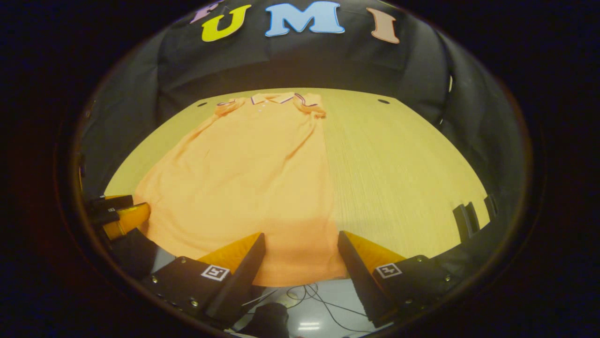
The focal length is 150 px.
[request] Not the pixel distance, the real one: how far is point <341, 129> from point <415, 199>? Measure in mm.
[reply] Just about 217 mm.
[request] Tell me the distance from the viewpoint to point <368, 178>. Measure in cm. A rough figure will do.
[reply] Depth: 20 cm.
